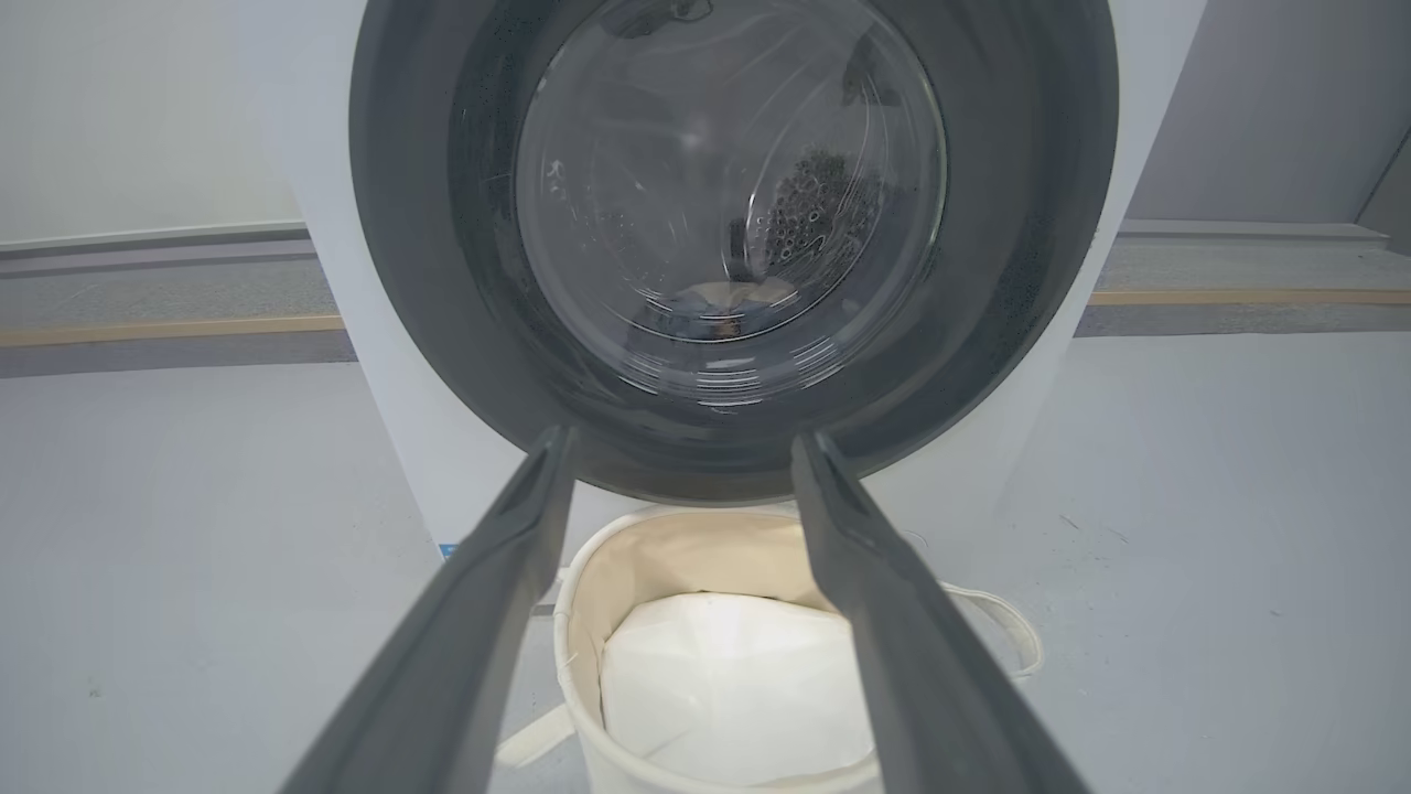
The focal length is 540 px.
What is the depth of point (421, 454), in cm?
47.4
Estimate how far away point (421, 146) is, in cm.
31.3
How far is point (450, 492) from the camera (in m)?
0.503
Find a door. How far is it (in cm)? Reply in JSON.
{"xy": [685, 437], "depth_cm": 44.8}
